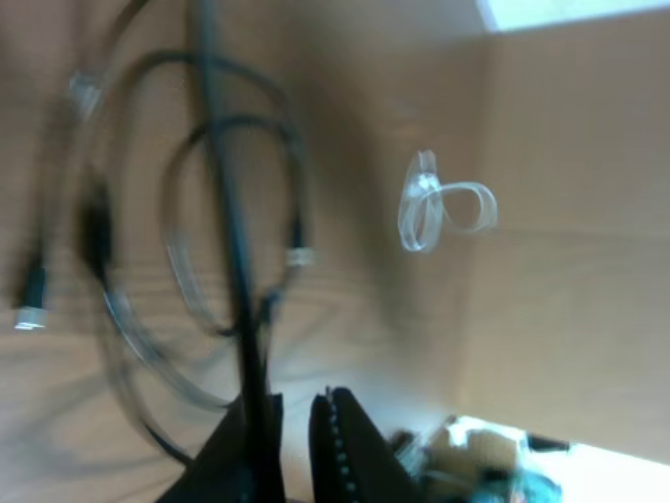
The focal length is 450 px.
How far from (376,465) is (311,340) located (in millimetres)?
342

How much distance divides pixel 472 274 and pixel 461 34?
0.47 meters

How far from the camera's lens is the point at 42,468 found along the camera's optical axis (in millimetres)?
192

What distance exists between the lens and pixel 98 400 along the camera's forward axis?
21.4 cm

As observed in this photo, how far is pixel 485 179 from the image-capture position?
38.36 inches

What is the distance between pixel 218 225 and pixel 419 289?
438 millimetres

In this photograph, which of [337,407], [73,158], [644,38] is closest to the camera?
[337,407]

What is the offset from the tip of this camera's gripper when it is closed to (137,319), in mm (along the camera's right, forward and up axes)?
(-95, 137, -2)

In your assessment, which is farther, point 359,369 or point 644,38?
point 644,38

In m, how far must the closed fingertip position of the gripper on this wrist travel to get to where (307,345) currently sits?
0.30

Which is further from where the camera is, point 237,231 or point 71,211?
point 237,231

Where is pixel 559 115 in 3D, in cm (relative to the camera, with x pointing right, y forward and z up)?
(43.1, 91.3, 26.3)

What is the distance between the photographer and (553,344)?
920 mm

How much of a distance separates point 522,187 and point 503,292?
21.5 centimetres

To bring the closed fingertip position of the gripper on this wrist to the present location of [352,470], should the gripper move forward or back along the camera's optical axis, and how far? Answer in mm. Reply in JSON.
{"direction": "back", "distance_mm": 32}

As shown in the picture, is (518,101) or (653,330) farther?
(518,101)

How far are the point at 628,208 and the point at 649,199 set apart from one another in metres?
0.03

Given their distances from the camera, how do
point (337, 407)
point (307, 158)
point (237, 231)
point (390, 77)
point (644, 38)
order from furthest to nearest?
point (644, 38)
point (390, 77)
point (307, 158)
point (237, 231)
point (337, 407)

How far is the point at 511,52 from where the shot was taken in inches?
37.30

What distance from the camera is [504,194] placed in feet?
3.14

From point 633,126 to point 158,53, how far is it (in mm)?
900

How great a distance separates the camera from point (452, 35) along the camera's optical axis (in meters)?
0.69

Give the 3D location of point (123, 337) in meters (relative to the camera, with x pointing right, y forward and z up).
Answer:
(-0.109, 0.224, -0.044)

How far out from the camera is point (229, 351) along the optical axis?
302mm

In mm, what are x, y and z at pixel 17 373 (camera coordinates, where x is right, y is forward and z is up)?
(-133, 178, -51)

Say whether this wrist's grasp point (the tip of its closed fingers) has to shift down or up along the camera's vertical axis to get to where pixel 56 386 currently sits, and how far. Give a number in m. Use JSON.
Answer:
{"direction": "down", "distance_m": 0.027}

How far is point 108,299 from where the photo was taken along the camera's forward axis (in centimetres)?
21.4
